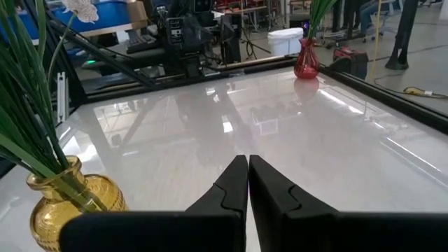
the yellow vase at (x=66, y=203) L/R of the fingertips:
left
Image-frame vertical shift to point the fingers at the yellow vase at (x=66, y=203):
down
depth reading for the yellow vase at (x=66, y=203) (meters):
0.162
